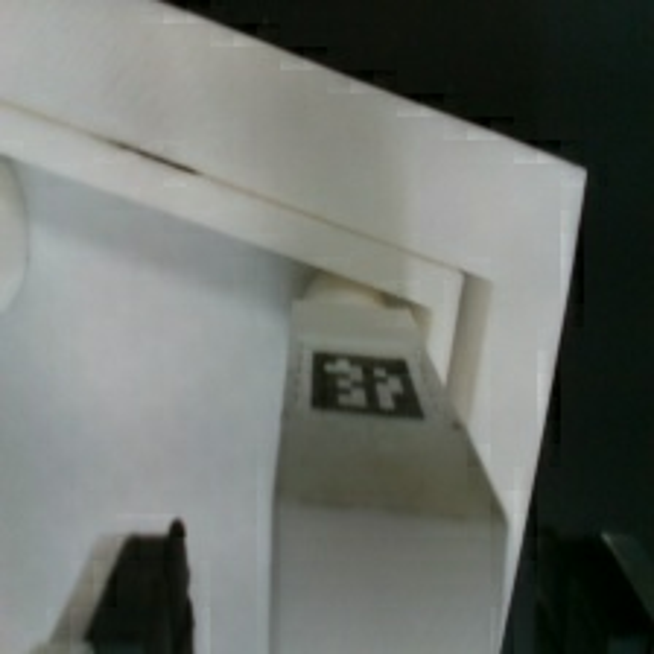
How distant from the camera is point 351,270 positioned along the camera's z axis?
0.123 metres

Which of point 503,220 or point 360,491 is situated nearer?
point 360,491

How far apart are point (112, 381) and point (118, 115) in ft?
0.185

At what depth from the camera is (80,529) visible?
0.515ft

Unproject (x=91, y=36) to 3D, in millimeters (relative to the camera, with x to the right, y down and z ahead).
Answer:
(-58, -39, 112)

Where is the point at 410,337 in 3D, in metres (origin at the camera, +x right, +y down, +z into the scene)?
(0.019, 0.002, 0.110)

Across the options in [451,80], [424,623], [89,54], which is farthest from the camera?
[451,80]

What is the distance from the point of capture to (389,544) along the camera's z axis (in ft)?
0.202

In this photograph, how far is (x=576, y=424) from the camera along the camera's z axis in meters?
0.160

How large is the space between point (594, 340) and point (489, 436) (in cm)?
5.4

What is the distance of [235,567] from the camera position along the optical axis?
0.161m

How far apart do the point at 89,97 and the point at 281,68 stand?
0.156 feet

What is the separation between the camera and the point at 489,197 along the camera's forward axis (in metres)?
0.121

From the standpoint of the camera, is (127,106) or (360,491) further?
(127,106)

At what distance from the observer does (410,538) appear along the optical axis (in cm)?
6.1

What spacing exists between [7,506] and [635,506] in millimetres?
218

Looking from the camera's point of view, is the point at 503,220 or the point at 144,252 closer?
the point at 503,220

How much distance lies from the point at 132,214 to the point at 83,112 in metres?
0.031

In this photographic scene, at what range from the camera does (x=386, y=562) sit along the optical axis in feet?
0.202

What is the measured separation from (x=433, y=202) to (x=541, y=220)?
29mm

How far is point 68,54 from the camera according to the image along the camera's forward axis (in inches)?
4.43

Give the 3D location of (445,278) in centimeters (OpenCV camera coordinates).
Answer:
(3.0, -0.7, 12.3)

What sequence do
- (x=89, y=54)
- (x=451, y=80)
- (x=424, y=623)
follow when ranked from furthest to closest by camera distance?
(x=451, y=80) → (x=89, y=54) → (x=424, y=623)
